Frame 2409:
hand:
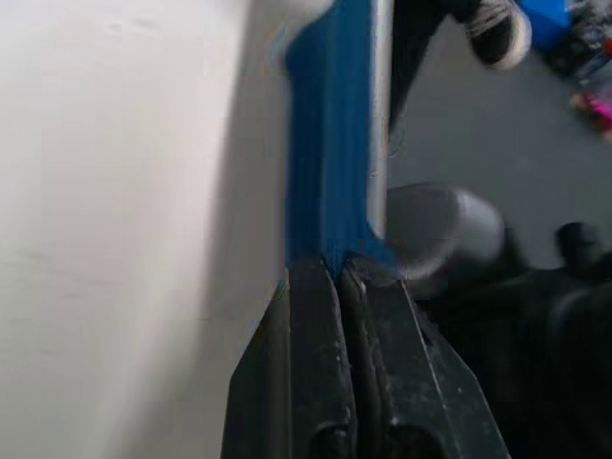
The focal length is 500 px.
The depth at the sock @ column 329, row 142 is 11.3cm.
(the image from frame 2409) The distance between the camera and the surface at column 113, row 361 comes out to 13.3cm.
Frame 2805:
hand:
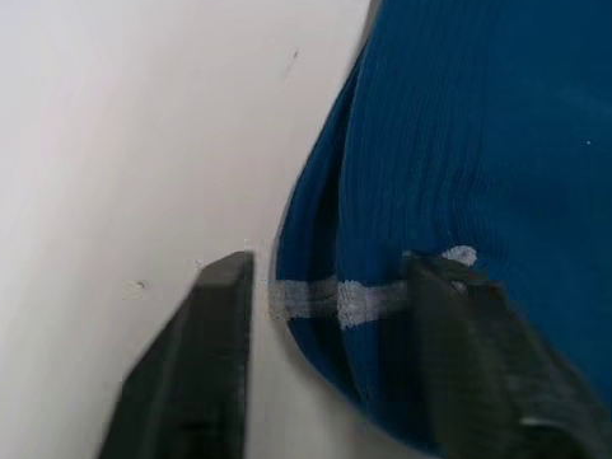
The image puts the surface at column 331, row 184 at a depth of 10.7cm.
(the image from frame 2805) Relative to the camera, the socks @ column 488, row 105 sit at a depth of 11.5cm.
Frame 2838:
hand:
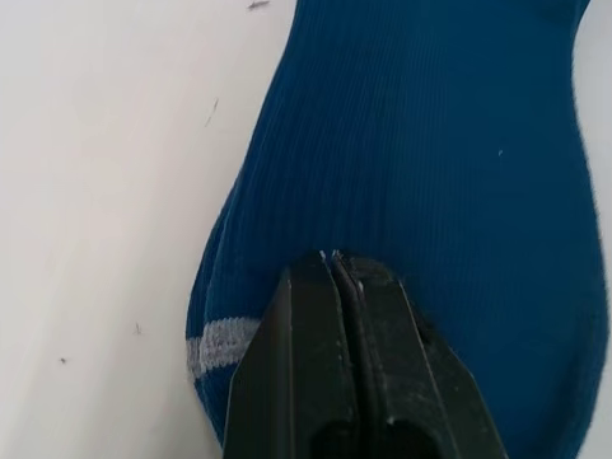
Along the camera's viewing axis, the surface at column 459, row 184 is 11.3cm out.
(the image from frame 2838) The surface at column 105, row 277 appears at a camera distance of 11.2cm.
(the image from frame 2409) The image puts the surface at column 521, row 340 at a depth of 28.4cm.
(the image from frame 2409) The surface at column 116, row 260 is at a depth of 14.7cm.
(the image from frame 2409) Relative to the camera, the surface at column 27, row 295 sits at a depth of 13.2cm.
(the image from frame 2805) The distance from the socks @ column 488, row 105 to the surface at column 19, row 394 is 11.9cm.
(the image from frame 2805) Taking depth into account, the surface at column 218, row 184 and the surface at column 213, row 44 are 4.0cm apart.
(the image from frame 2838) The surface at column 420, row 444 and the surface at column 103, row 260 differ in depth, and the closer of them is the surface at column 420, row 444.
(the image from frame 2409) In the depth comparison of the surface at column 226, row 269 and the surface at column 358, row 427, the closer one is the surface at column 358, row 427.
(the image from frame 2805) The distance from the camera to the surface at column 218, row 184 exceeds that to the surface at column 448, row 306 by 4.2cm.
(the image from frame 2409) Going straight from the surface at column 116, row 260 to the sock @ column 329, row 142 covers 7.7cm.
